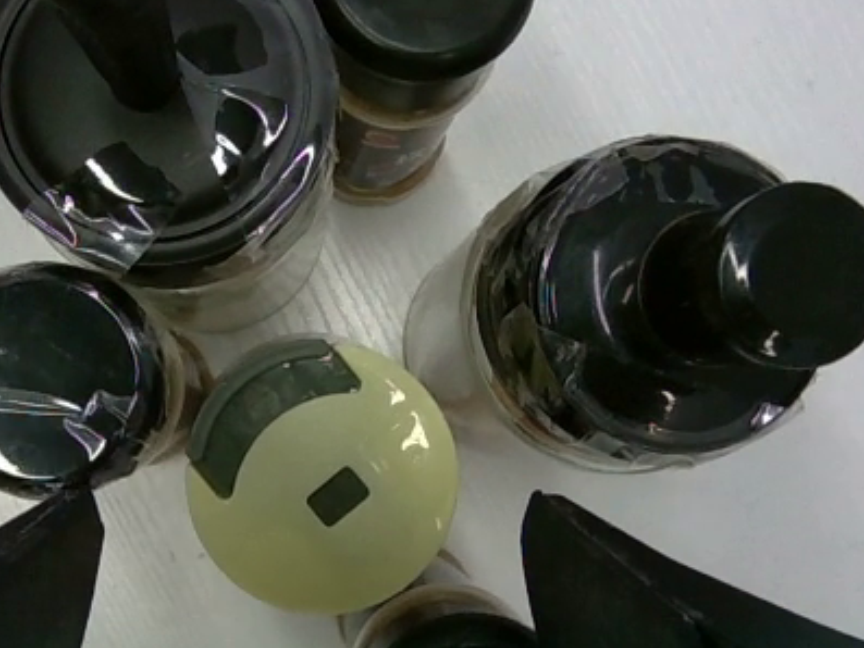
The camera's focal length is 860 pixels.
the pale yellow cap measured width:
4.4 centimeters
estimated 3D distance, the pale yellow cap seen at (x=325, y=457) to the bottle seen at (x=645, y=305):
5.6 centimeters
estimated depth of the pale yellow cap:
14.3 centimeters
